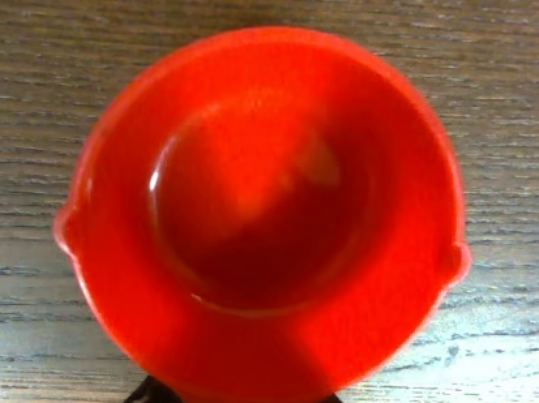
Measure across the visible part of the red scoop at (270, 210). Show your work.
Physical size: about 6.3 cm
Edge pixels: (125, 350), (405, 81)
Size in the image = sqrt((405 - 125)^2 + (350 - 81)^2) = 388 px
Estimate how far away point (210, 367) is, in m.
0.078
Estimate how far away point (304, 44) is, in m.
0.065
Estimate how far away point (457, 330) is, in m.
0.102
